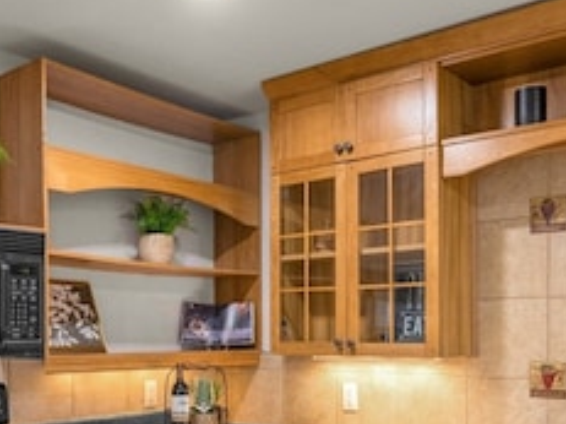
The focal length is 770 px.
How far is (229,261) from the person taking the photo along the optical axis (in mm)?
3837

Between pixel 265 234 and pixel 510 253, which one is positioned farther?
pixel 265 234

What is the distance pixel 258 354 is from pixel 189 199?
80cm

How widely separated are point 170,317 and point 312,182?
944 millimetres

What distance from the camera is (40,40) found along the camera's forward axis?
297cm

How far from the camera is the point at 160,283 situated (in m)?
3.59

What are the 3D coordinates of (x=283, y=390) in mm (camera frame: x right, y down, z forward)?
(-3, 858, 3608)

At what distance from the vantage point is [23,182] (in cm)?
288

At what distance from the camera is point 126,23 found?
2.82 meters

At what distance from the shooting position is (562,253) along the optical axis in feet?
9.67

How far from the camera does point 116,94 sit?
3204mm

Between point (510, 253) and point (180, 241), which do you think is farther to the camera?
point (180, 241)

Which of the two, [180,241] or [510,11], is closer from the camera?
[510,11]

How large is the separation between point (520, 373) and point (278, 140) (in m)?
1.40

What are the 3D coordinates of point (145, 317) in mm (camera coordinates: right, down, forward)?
(-636, 489, 3492)

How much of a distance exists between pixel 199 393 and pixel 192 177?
1129mm

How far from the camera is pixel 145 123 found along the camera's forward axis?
11.8ft

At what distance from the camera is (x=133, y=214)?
349 centimetres

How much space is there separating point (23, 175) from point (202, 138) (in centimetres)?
116

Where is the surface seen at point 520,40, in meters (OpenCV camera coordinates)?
(0.81, -0.57, 2.84)

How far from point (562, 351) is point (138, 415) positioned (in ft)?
5.86
